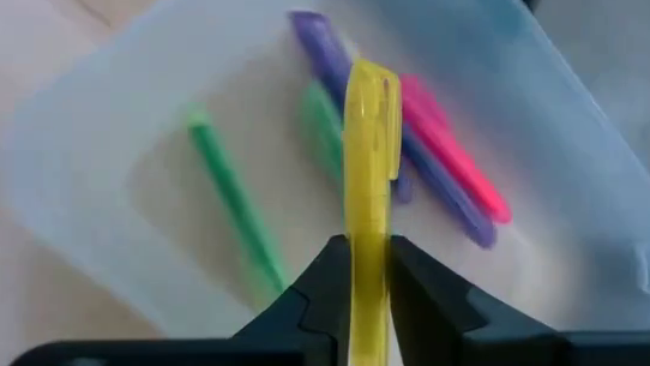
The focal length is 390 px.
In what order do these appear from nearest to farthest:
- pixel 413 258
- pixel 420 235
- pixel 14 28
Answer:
pixel 413 258 → pixel 14 28 → pixel 420 235

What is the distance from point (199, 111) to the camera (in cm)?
14.7

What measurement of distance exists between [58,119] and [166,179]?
3.8 centimetres

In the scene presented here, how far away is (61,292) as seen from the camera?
0.125 metres

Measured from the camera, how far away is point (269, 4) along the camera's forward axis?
0.161 m

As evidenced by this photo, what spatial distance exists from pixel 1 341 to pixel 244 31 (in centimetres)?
13.1

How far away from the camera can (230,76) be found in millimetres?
152

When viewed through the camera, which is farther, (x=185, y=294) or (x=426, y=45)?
(x=426, y=45)

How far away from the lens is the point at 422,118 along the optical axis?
16.4cm

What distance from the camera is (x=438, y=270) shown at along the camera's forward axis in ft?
0.267

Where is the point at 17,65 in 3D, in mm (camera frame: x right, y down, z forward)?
(-99, -38, 129)

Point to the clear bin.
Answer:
(89,132)

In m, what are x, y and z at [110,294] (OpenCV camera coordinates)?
(-0.070, 0.037, 0.130)

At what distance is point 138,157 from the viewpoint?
0.138 metres

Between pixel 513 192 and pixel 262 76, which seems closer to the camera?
pixel 262 76

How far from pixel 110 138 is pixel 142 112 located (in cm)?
1.4

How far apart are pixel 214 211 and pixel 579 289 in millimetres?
175

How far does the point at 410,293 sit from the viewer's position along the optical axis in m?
0.082

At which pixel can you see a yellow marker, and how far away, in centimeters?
[371, 157], 9.8 centimeters
